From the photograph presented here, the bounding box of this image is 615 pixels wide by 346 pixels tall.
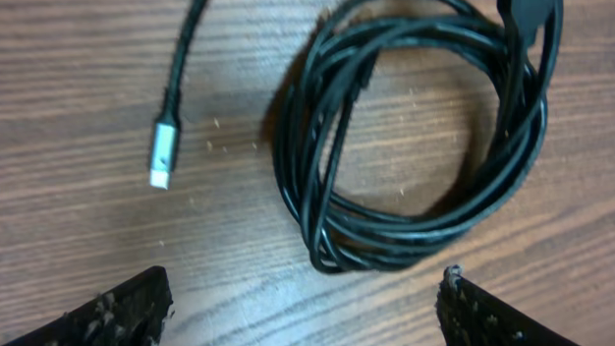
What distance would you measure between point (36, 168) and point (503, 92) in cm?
19.9

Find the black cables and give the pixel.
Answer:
(309, 184)

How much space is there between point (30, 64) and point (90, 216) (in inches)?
2.64

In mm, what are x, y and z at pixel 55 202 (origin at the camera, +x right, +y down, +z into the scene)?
(-111, 13, 139)

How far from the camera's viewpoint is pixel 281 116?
13.9cm

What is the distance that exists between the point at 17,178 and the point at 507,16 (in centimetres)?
19.7

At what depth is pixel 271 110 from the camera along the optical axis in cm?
14.8

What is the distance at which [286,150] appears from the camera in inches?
5.49

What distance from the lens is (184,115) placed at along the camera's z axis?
14.2cm

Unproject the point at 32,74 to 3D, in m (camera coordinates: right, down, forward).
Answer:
(-0.112, -0.040, 0.130)

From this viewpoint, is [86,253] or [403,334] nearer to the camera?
[86,253]

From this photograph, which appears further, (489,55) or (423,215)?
(423,215)

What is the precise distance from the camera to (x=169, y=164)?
14.0 cm

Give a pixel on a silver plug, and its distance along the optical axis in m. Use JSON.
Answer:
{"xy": [161, 153], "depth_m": 0.138}

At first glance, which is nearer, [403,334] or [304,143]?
[304,143]

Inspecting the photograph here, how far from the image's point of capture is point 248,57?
14.2 centimetres

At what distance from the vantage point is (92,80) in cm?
13.4

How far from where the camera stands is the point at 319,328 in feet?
0.567

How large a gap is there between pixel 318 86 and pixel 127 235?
11.0 cm
